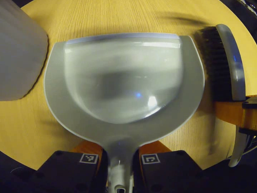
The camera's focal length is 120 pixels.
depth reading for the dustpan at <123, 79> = 13.3cm
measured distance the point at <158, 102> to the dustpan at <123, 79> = 5.2cm
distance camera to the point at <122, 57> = 12.9cm
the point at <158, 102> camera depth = 13.5cm
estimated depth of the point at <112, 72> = 13.2cm
